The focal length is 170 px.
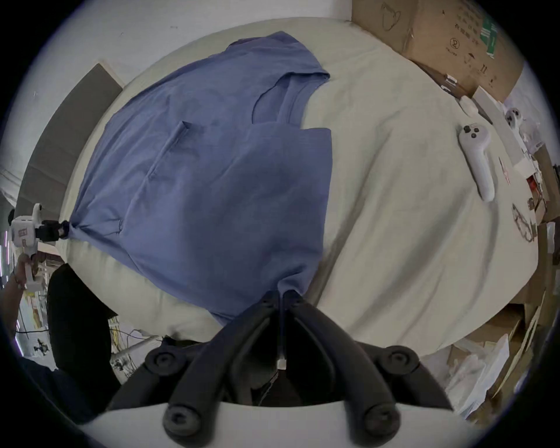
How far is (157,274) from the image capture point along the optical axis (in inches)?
5.20

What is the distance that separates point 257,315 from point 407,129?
240 millimetres

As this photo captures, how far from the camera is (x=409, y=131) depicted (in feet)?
0.450

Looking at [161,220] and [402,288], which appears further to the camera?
[161,220]

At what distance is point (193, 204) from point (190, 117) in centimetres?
13.2

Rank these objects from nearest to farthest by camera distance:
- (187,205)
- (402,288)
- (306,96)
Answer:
(402,288)
(187,205)
(306,96)

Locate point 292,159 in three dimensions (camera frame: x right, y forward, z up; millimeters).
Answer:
(11, 139, 58)

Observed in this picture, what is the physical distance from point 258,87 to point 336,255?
0.729 feet

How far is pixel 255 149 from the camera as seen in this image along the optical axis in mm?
143

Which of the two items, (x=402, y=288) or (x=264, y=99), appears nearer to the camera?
(x=402, y=288)

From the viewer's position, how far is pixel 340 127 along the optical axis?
0.148 m

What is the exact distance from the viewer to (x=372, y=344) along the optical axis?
99mm

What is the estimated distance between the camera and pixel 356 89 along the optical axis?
0.527 feet

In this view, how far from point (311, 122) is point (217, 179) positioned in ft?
0.372

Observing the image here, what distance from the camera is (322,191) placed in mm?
133

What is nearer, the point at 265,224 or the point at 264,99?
the point at 265,224

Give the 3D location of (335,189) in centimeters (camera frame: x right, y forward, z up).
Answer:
(4.7, 13.3, 3.0)

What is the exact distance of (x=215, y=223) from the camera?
5.31 inches

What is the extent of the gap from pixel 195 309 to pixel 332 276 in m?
0.125

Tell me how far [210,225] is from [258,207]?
45 mm

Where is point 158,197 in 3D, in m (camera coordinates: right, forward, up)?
(-0.132, 0.148, 0.029)

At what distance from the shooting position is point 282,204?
133 mm

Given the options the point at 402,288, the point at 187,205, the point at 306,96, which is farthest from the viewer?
the point at 306,96
